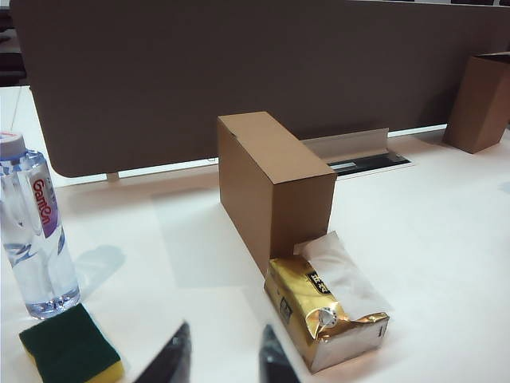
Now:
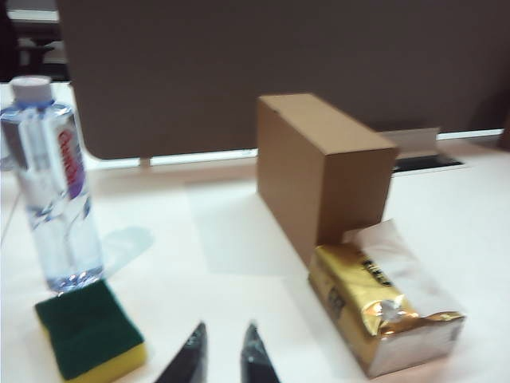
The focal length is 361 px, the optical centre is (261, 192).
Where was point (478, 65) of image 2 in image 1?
[423, 68]
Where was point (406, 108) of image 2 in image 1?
[358, 111]
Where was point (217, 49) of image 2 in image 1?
[176, 70]
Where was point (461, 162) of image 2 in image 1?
[409, 160]
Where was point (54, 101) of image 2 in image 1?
[27, 152]
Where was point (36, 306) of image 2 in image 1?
[20, 334]
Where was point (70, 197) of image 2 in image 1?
[46, 235]
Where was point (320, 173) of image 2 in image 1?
[269, 200]
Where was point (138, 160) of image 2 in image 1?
[105, 175]
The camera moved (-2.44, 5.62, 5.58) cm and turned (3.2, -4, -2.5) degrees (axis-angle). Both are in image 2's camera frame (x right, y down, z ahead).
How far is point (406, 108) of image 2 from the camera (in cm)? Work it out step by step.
In image 1: (358, 111)
Lens distortion: small
With the camera's turn undone = (358, 111) rotated by (-3.2, 4, 2.5) degrees = (387, 135)
Disparity in y = 135 − 108 = 27 px
Pixels from centre = 135 − 192 = -57 px
Depth = (focal length × move down − pixels from centre × move ahead) / disparity = (361 × 5.62 − (-57) × 5.58) / 27 = (2028.82 − (-318.06)) / 27 = 2346.88 / 27 = 86.9 cm
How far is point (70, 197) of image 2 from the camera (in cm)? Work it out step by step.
In image 1: (46, 235)
Lens distortion: small
With the camera's turn undone = (46, 235) rotated by (-3.2, 4, 2.5) degrees = (75, 245)
Disparity in y = 245 − 197 = 48 px
Pixels from centre = 245 − 192 = 53 px
Depth = (focal length × move down − pixels from centre × move ahead) / disparity = (361 × 5.62 − 53 × 5.58) / 48 = (2028.82 − 295.74) / 48 = 1733.08 / 48 = 36.1 cm
